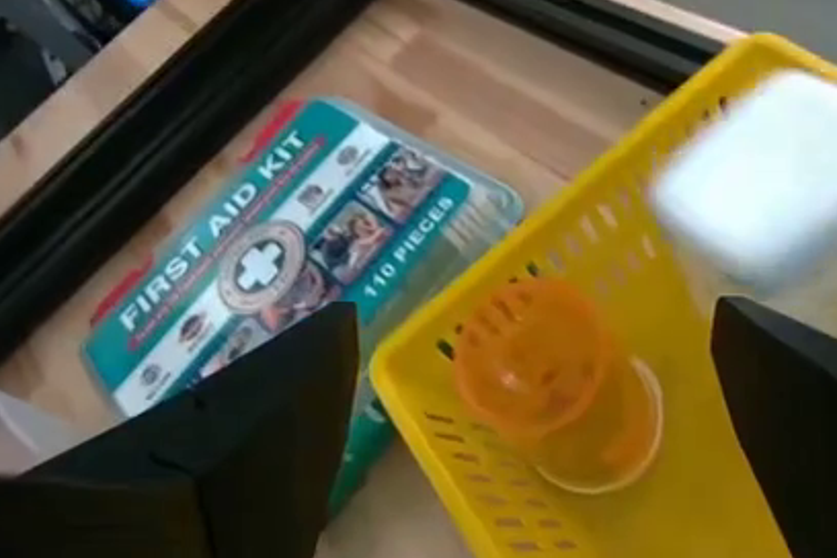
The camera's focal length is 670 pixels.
what's the side-to-side gap from the fingers to the white bottle at x=782, y=193
Measure in cm. Round it. Just the number. Positive means right.
=> +5
The orange bottle at x=554, y=384 — how far ahead of the fingertips along the approach axis in cm? Round it. Just the number.
=> 6
I need to point straight at the orange bottle at x=554, y=384. How much left/right, how much up/down in cm? Round it. Just the number. Positive means right and up.
=> (+1, -5)
From where this photo was taken, how far away is the white bottle at x=782, y=193 in cm? Round it. Just the number.
=> 14
From the end effector's own viewpoint, up or down to point at the white bottle at x=782, y=193?
=> up
